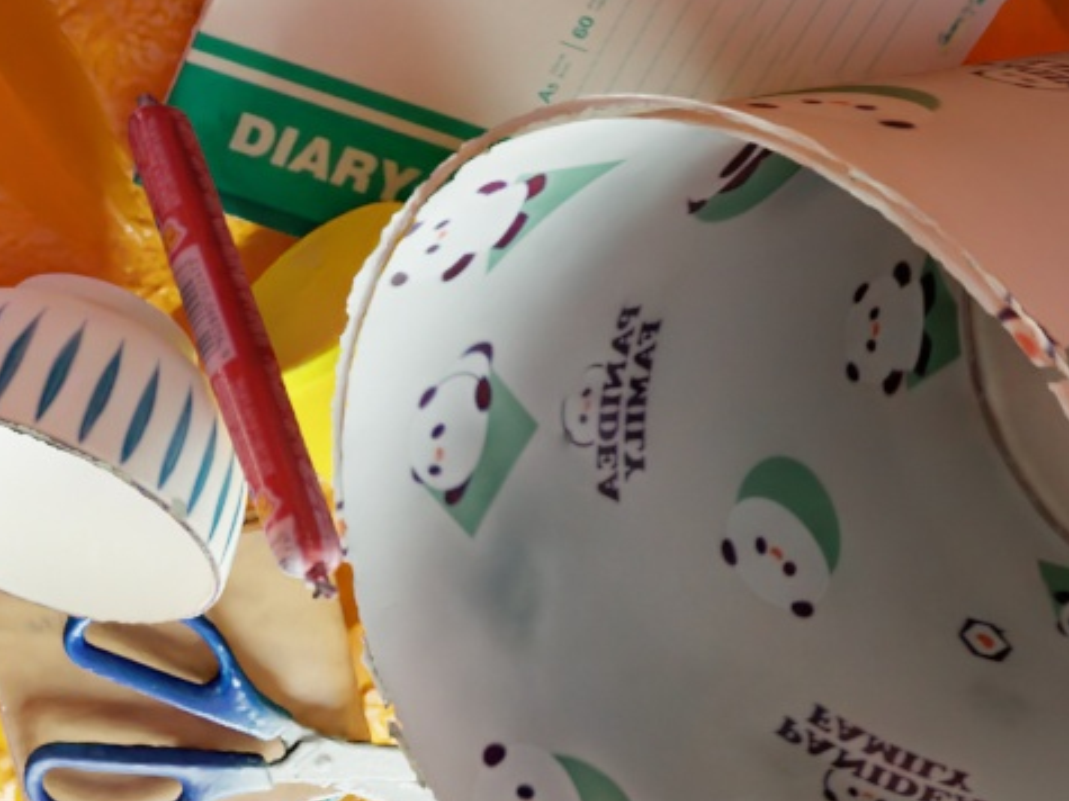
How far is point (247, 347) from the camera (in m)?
0.539
